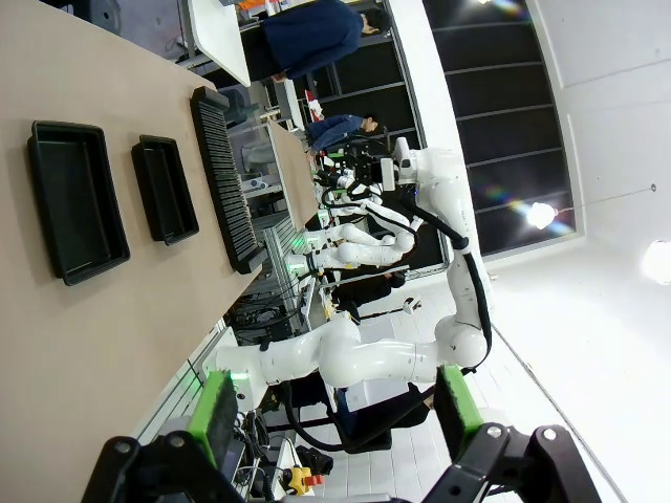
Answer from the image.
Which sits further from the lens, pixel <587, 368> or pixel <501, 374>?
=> pixel <501, 374>
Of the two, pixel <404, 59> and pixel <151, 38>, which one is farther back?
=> pixel <404, 59>
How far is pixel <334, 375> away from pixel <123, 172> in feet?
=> 2.2
